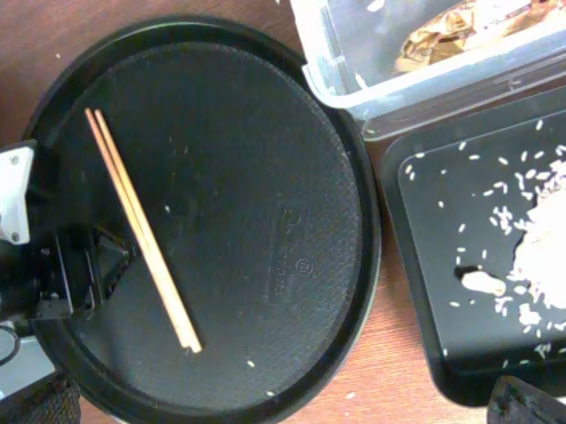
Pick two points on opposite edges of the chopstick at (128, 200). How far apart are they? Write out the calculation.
Actual span ≈ 24.6 cm
Endpoints: (90, 110), (193, 351)
Span in the image = √((193 − 90)² + (351 − 110)²) = 262 px
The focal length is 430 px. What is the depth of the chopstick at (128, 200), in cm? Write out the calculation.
Depth = focal length × actual span ÷ span in the image = 430 × 24.6 ÷ 262 = 40.4 cm
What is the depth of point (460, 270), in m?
0.317
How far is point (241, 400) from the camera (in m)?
0.378
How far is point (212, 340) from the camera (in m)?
0.383
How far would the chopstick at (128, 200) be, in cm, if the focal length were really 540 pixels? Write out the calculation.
Depth = focal length × actual span ÷ span in the image = 540 × 24.6 ÷ 262 = 50.7 cm
